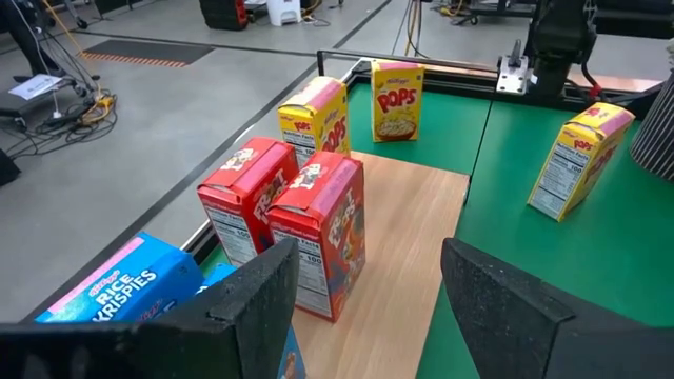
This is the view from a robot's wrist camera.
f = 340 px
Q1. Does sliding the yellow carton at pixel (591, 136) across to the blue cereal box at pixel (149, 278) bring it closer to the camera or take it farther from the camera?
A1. closer

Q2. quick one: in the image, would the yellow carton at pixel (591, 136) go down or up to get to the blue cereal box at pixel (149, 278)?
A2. down

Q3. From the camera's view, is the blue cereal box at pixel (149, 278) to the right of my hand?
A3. no

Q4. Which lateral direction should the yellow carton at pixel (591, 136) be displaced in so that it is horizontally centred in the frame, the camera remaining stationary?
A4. left

